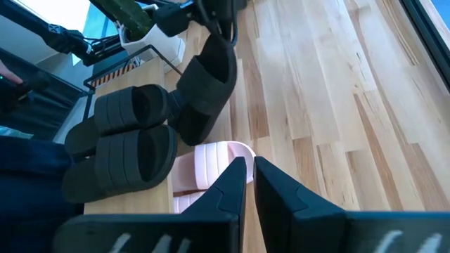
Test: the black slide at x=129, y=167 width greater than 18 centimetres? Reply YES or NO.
NO

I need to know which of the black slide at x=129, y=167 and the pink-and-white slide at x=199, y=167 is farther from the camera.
the pink-and-white slide

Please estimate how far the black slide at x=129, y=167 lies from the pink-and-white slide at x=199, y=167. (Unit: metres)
about 0.15 metres

